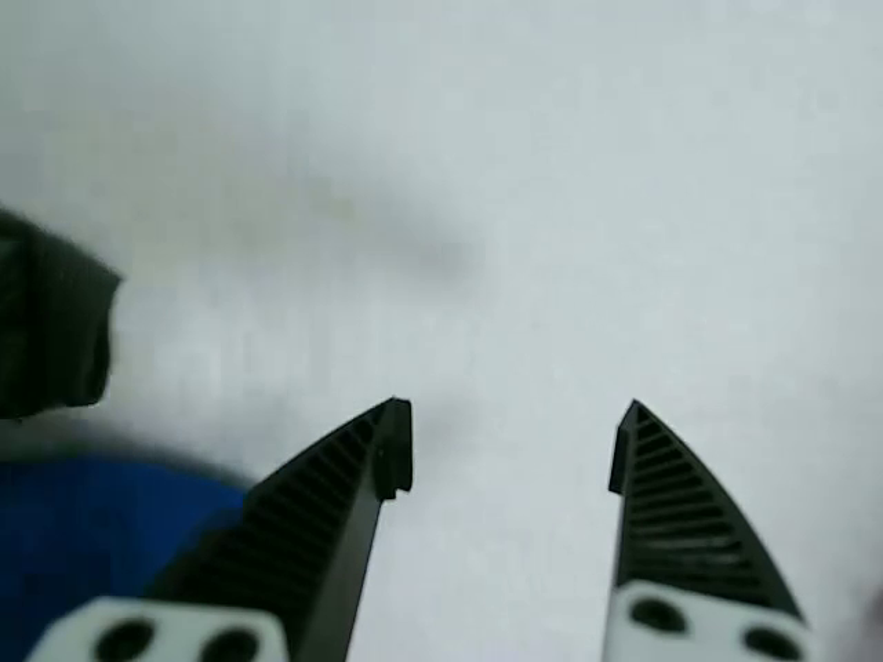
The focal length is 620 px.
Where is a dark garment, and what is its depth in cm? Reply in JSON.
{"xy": [50, 333], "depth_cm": 13.6}
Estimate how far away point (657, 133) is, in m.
0.15
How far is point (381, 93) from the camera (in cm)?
14.5
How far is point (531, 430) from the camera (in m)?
0.17
